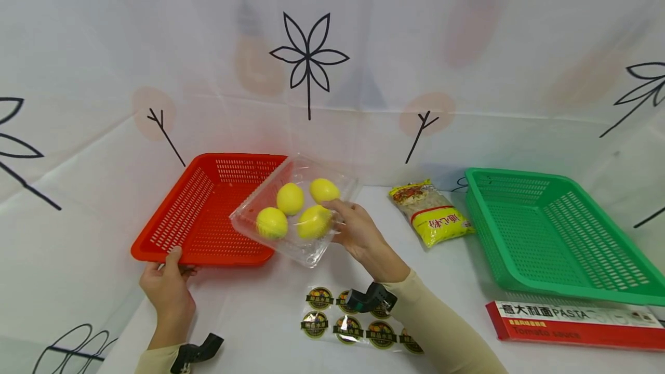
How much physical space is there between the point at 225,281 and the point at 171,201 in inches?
9.26

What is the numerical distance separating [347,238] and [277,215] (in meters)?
0.135

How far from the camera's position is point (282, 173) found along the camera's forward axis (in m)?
0.500

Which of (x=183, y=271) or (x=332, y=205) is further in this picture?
(x=183, y=271)

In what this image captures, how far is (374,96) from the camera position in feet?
1.616

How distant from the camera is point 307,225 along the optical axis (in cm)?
44.0

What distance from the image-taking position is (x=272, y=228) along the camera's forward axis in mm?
426

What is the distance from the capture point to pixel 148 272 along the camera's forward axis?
0.417 m

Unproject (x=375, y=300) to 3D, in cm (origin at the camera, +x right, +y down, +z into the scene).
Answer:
(7.5, 18.1, 35.1)

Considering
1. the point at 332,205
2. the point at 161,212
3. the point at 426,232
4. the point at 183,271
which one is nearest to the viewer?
the point at 332,205

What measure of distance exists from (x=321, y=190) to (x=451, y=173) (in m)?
0.404

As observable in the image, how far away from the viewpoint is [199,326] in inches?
17.57

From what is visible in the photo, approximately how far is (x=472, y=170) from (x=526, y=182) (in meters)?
0.139

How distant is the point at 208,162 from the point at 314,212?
395 mm

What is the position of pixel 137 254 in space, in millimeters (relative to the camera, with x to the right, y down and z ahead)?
(-338, 136, 443)

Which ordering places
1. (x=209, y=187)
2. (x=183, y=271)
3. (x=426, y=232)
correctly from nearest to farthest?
(x=183, y=271)
(x=426, y=232)
(x=209, y=187)

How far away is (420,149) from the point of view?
0.610 m

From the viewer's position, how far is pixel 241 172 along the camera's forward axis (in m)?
0.718

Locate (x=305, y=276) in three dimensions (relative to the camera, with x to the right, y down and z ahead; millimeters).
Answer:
(-39, 213, 523)

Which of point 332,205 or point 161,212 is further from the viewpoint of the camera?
point 161,212

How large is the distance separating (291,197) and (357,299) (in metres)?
0.237

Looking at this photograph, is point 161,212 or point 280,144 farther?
point 280,144

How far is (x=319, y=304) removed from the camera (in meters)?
0.478
